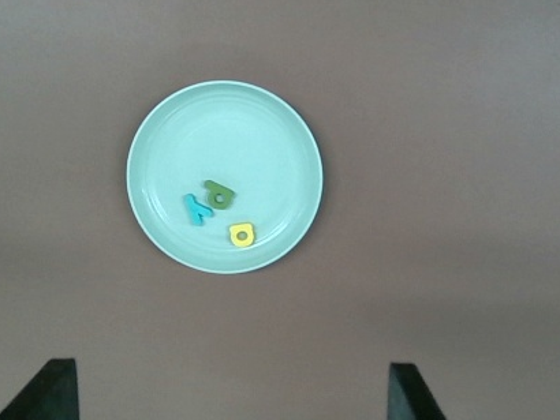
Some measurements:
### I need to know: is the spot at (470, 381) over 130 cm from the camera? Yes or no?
No.

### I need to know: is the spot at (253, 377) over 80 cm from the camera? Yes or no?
No.

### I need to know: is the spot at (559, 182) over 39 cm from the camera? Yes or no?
Yes.

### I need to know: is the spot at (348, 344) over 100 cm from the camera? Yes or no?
No.

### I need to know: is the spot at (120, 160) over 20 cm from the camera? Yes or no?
Yes.

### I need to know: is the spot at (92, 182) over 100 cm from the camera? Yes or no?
No.

